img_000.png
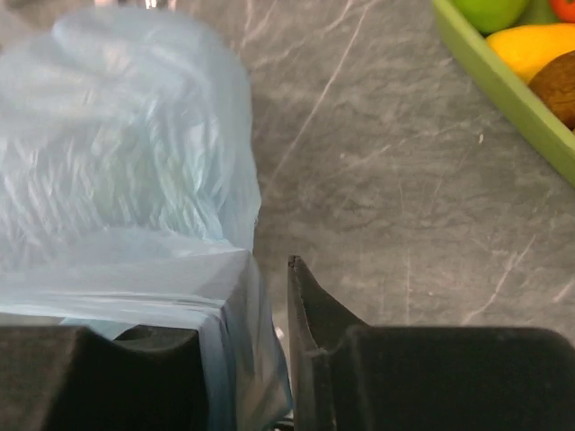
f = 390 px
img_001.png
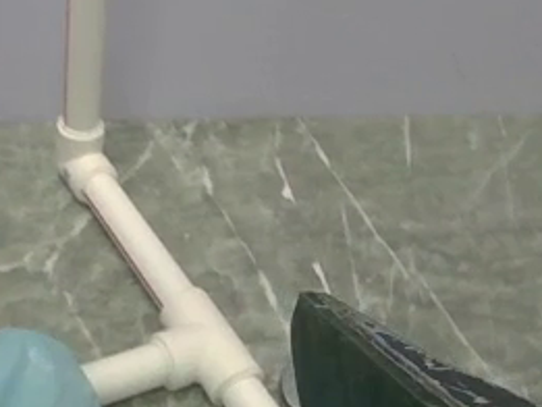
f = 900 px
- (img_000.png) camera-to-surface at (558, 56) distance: 30.3 cm.
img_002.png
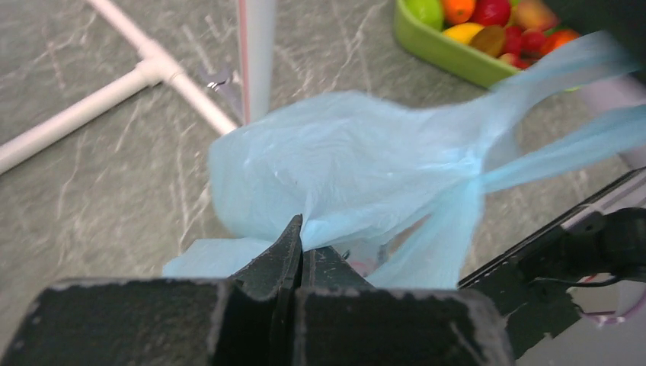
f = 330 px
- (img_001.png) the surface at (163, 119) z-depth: 71.8 cm.
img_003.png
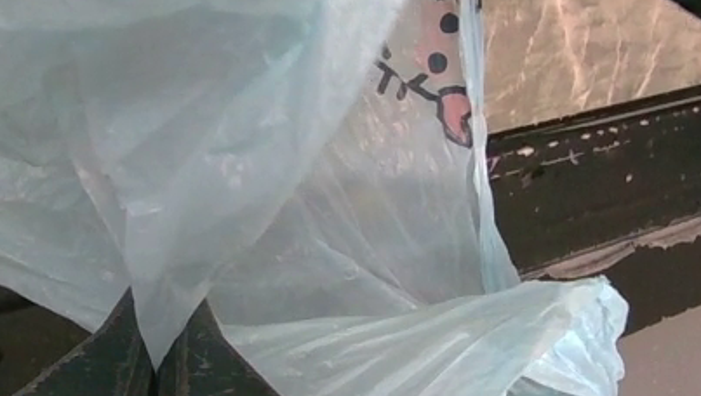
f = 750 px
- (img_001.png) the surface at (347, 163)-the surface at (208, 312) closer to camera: The surface at (208, 312).
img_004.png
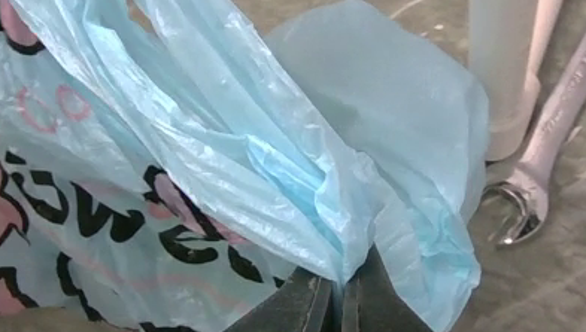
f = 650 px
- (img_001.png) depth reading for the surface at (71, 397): 37.0 cm.
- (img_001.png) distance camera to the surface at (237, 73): 71.2 cm.
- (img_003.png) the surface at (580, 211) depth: 41.1 cm.
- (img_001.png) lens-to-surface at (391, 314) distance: 60.7 cm.
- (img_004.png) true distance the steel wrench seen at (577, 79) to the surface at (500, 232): 9.7 cm.
